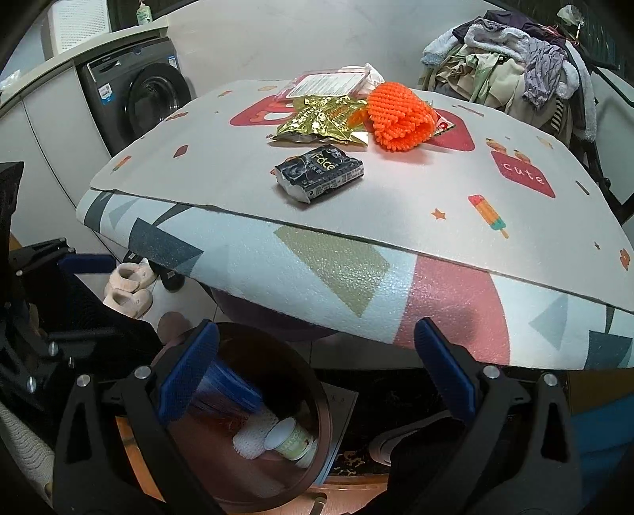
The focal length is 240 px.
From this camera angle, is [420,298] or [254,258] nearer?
[420,298]

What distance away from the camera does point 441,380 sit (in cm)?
7.8

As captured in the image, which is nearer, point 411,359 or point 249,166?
point 249,166

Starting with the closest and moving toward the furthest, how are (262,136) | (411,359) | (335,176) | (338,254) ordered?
(338,254), (335,176), (262,136), (411,359)

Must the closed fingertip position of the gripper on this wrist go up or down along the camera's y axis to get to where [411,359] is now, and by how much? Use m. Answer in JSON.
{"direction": "down", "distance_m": 0.246}

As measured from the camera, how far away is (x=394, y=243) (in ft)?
0.539

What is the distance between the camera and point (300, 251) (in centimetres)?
16.9

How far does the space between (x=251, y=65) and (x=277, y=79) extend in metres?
0.165

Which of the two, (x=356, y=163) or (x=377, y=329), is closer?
(x=377, y=329)

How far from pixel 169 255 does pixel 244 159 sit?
0.442ft

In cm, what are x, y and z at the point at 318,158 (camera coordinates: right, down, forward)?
(0.1, -8.3, 20.3)

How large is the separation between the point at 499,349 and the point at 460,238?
0.087m

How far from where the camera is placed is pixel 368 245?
0.166 metres

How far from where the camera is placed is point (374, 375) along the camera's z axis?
55.1 cm

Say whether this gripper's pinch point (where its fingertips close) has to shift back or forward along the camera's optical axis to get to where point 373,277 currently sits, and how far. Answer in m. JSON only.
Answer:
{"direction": "forward", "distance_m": 0.024}

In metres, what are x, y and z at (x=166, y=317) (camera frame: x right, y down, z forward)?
(-0.481, 0.203, 0.651)

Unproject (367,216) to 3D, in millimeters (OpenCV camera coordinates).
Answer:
(38, -29, 182)

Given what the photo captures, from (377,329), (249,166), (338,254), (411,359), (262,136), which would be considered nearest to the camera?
(377,329)

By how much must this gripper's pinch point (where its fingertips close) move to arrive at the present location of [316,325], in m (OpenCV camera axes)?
(-0.002, 0.009, 0.022)

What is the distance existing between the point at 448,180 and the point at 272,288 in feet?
0.625

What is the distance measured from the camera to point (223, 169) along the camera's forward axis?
0.244 meters

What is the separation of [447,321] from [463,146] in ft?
0.804

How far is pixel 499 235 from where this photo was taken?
16.0 centimetres

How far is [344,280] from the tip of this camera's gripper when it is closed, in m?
0.036

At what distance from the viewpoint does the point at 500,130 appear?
0.305m

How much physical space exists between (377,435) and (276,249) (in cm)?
54.2

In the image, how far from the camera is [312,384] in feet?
0.830
